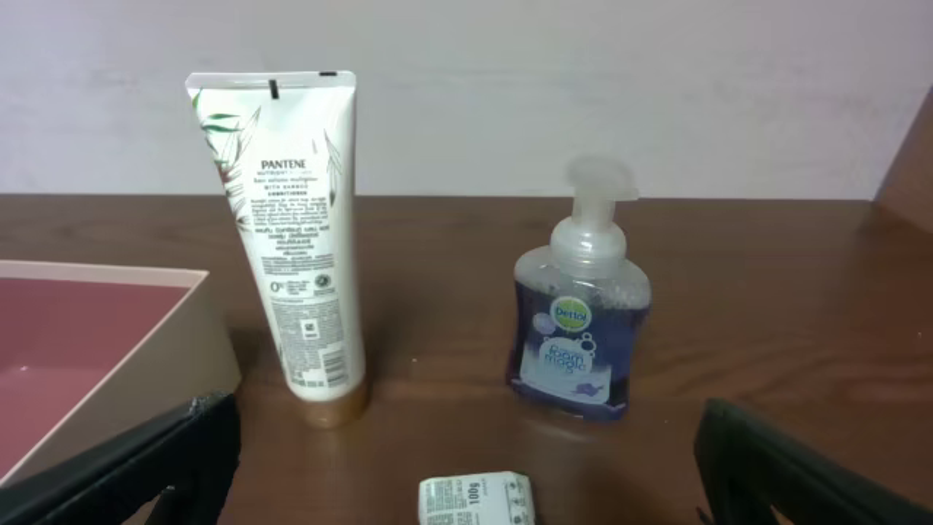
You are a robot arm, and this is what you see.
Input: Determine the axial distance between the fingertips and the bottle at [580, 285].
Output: Something like 0.169 m.
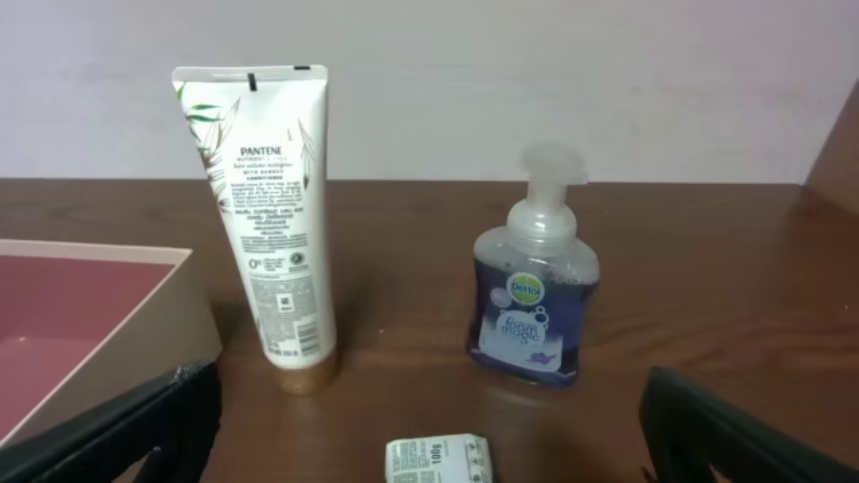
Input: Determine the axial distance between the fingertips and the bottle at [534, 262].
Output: Something like 0.169 m.
